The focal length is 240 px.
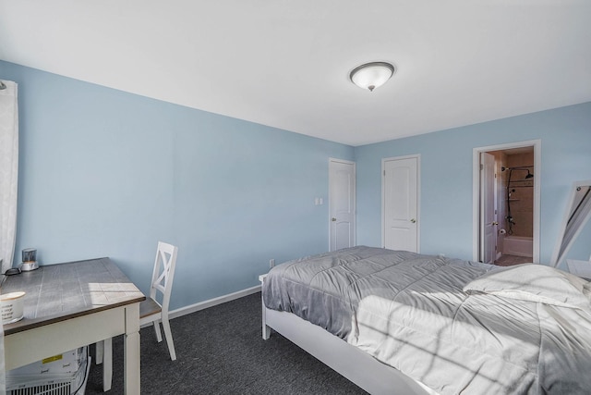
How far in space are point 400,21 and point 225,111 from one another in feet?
6.95

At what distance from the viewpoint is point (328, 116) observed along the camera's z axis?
3.19 metres

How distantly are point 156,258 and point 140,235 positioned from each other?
38cm

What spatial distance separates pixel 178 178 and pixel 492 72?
10.4ft

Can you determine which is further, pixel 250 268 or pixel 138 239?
pixel 250 268

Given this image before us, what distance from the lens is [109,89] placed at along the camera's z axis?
2.32 meters

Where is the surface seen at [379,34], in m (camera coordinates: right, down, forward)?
(0.55, -1.06, 1.60)

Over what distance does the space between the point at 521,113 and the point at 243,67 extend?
11.3 feet

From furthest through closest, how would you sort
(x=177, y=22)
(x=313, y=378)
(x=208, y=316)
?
(x=208, y=316)
(x=313, y=378)
(x=177, y=22)

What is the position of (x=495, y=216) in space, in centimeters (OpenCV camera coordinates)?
(337, 33, 412)

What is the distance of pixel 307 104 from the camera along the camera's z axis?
2.77m

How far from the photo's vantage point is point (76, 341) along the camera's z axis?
121 cm

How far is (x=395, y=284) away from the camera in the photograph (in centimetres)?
173

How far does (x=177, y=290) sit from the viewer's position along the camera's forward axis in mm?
2727

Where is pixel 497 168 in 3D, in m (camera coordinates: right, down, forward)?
(3.53, -0.50, 4.29)

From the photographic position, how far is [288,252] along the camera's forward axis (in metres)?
3.83

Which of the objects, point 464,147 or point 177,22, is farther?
point 464,147

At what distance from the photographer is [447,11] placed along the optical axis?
4.61ft

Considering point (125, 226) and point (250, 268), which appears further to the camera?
point (250, 268)

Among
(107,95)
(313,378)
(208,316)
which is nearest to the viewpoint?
(313,378)

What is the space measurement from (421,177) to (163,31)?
390 cm

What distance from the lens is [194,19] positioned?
4.83 feet

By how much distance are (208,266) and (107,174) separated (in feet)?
4.71
